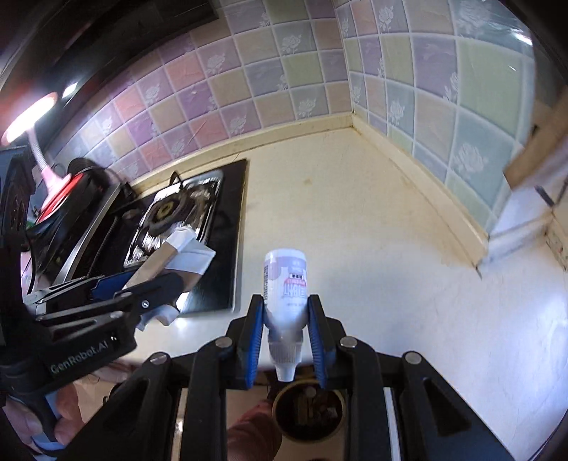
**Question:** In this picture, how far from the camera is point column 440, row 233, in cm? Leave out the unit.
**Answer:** 26.3

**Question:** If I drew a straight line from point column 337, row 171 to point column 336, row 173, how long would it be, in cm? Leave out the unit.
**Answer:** 0.8

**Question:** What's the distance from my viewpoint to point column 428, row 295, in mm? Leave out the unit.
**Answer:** 214

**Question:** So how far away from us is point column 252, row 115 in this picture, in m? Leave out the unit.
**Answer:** 0.521

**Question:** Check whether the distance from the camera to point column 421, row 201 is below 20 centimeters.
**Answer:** Nope.

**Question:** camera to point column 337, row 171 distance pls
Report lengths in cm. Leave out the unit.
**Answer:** 41.1

